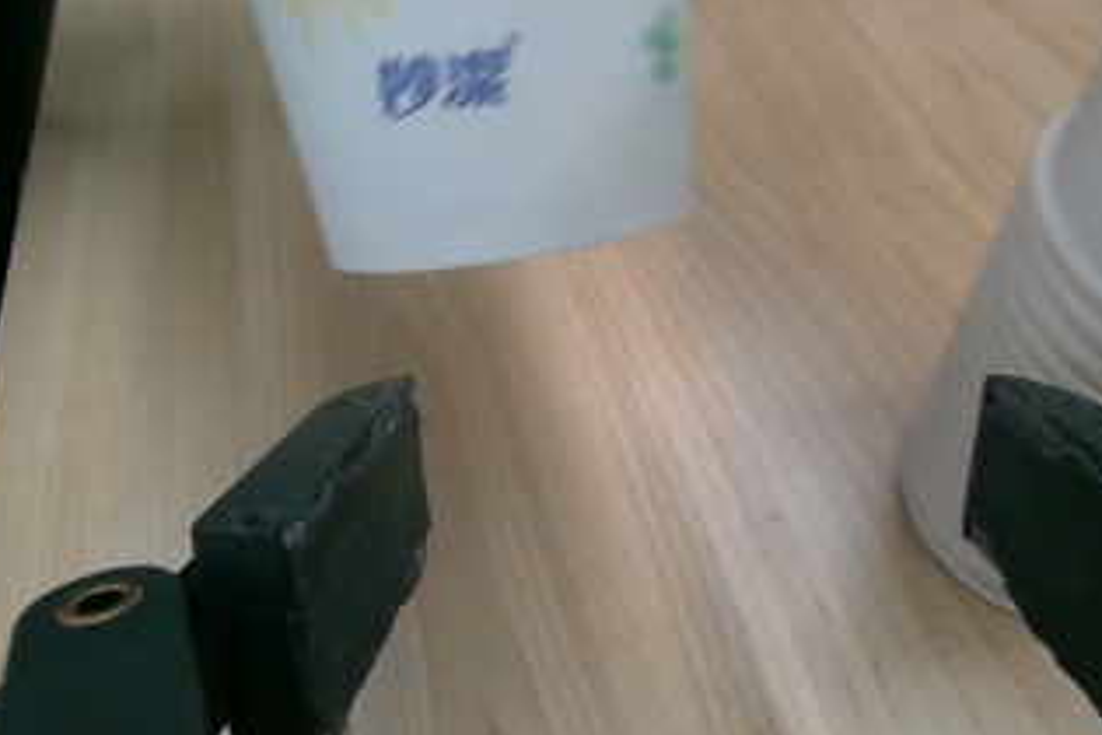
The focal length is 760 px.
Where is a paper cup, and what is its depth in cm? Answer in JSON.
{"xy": [484, 78], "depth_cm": 8.5}
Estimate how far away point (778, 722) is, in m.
0.165
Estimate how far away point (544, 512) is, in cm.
19.7
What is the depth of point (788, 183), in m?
0.259
